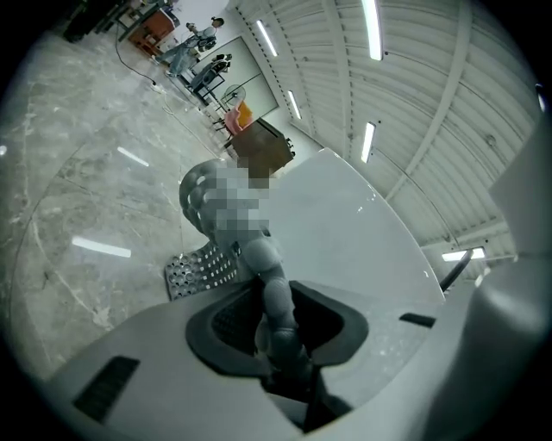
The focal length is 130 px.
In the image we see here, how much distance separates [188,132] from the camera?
906 mm

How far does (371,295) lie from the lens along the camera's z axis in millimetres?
230

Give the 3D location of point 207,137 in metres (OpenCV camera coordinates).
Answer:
(-0.843, -1.008, 1.361)

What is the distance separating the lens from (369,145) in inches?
93.53

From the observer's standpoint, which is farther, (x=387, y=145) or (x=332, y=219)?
(x=387, y=145)

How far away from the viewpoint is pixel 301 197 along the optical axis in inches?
14.74

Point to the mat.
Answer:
[203, 269]

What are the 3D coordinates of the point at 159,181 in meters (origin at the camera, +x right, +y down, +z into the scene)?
(-0.451, -0.144, 0.401)

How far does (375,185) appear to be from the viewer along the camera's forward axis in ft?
11.582

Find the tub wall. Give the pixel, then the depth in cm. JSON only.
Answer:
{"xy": [346, 224], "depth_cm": 30.4}

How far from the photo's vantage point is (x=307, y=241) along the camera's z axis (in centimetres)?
32.9

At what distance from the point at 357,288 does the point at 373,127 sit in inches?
123.29

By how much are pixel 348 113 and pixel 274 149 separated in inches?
104.50

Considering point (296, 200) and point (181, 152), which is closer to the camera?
point (296, 200)

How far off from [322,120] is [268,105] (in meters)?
2.639

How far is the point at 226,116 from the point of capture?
2.284 m

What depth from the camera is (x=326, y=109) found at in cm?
320.9

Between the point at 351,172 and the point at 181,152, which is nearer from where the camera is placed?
the point at 351,172

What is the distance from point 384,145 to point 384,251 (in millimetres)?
3551
